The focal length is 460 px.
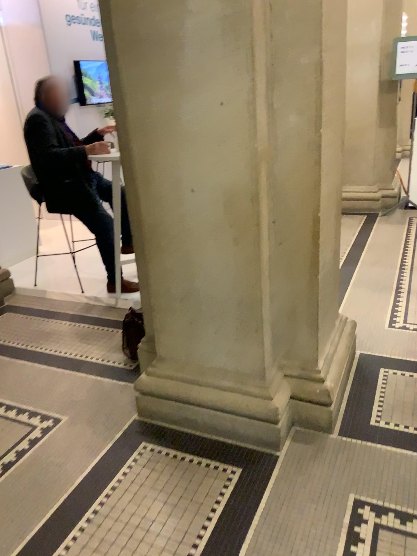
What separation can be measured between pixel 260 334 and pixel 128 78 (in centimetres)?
113

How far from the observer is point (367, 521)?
1.62 meters

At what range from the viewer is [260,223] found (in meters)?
1.75

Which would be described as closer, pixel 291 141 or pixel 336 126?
pixel 291 141

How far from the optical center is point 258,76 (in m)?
1.58

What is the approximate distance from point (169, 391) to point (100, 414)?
430 millimetres

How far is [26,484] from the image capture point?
191 centimetres

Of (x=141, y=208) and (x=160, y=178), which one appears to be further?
(x=141, y=208)

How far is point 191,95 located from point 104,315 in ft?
6.74

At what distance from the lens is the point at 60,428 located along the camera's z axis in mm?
2223

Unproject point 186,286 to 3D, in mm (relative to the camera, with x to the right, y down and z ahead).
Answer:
(-96, 44, 1973)

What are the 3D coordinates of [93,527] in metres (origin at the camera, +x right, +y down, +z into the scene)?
(-0.42, 0.92, 1.69)

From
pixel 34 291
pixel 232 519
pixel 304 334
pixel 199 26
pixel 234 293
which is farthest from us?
pixel 34 291

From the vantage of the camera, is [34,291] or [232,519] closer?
[232,519]

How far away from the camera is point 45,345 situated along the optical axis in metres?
3.01

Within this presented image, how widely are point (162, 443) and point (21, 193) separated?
3.34 m

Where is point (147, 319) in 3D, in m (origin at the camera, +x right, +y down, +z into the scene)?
(-0.29, 0.20, 2.17)

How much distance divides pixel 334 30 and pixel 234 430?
1666 millimetres

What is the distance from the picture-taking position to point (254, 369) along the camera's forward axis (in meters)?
1.98

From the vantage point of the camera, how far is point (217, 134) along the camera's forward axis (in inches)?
65.7

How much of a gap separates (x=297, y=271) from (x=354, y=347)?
85cm

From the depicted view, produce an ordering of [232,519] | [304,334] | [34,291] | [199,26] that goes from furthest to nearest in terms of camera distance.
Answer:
[34,291], [304,334], [232,519], [199,26]

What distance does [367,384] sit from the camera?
92.7 inches
